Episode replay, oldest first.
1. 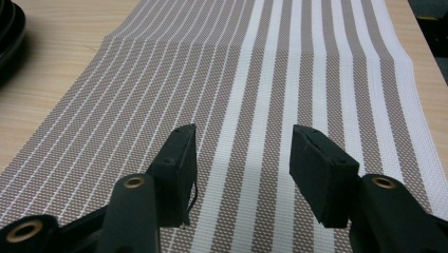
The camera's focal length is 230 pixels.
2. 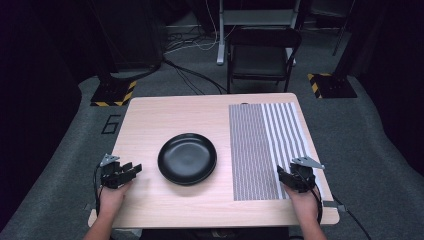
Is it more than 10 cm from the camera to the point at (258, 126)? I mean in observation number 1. Yes.
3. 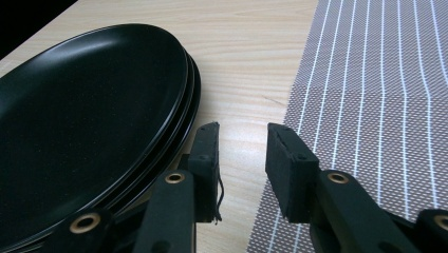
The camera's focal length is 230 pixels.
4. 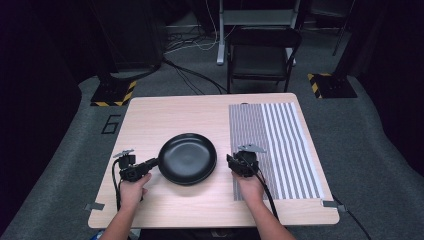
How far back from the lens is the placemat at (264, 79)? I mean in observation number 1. 20.7 cm.
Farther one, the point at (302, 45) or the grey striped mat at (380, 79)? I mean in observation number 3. The point at (302, 45).
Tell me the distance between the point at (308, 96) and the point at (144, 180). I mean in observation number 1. 16.2 cm.
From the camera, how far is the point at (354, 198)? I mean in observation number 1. 7.0 cm.
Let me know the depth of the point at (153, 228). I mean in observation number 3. 4.9 cm.
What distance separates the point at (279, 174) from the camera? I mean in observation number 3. 8.5 cm.
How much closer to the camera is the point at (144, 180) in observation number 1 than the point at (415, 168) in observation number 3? 6.8 cm.
